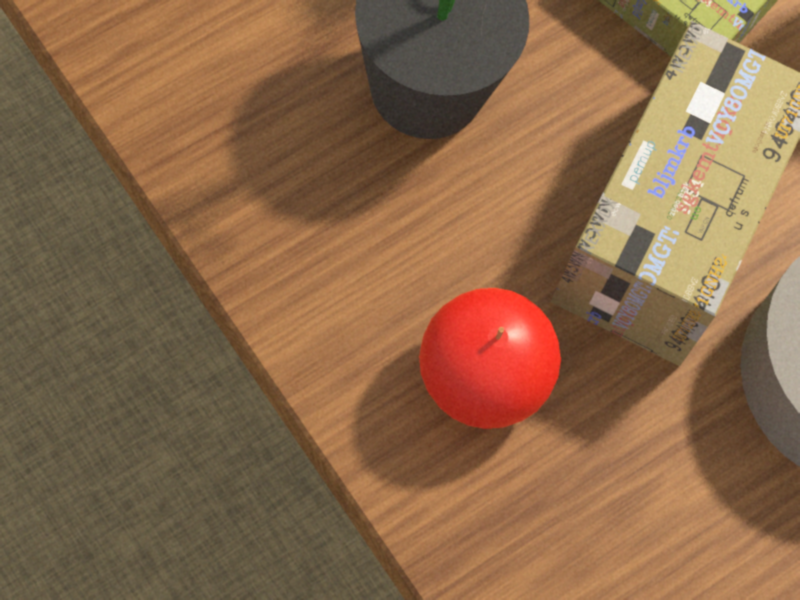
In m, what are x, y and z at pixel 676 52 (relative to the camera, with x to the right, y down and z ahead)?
(0.130, -0.116, 0.895)

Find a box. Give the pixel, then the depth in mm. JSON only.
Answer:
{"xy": [685, 196], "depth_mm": 870}

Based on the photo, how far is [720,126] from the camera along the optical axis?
2.899 ft

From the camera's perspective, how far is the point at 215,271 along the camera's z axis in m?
0.915

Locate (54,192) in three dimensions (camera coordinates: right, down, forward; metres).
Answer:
(-0.293, -0.091, 1.619)

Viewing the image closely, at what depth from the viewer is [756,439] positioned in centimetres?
90.9

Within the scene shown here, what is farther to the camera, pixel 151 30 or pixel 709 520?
pixel 151 30

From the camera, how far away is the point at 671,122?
2.894 ft

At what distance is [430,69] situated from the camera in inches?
34.65

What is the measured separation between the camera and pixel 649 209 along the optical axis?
0.866 metres

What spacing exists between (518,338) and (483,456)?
0.232 ft

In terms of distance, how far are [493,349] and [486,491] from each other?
0.254ft

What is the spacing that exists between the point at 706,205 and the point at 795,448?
0.406ft

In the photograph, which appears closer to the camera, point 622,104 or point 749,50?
point 749,50

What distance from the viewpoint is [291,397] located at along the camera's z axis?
0.897m

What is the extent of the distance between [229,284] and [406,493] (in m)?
0.132

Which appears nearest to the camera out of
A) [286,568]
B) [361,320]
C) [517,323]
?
[517,323]

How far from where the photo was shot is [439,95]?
0.877m
